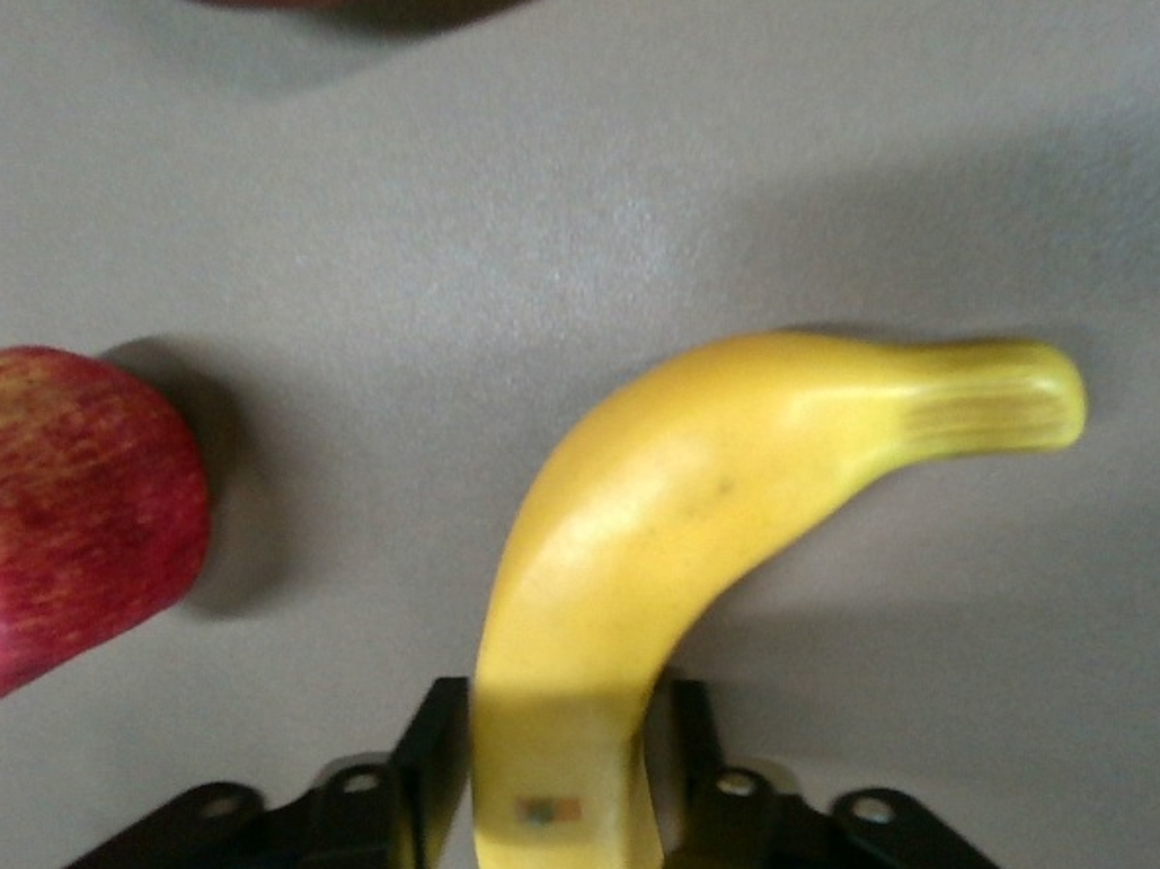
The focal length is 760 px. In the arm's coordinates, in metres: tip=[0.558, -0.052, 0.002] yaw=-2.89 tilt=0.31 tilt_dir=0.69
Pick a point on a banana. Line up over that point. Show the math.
Banana: at (666, 551)
Going straight down, the gripper lands at: (565, 747)
Offset right in the image ≈ 0.029 m
Offset up in the image ≈ 0.058 m
Image right, in the arm's axes = (cos(yaw), sin(yaw)) = (cos(-2.89), sin(-2.89)) = (-0.969, -0.249)
Image up, in the arm's axes = (-sin(yaw), cos(yaw)) = (0.249, -0.969)
Move = offset right × image right + offset up × image up = 0.029 × (-0.969, -0.249) + 0.058 × (0.249, -0.969) = (-0.014, -0.063) m
New position = tip + move = (0.558, -0.052) + (-0.014, -0.063) = (0.544, -0.115) m
Length of the move = √((-0.014)² + (-0.063)²) = 0.065 m
Lined up to begin with (within 0.02 m)? 0.065 ≥ 0.02, so no
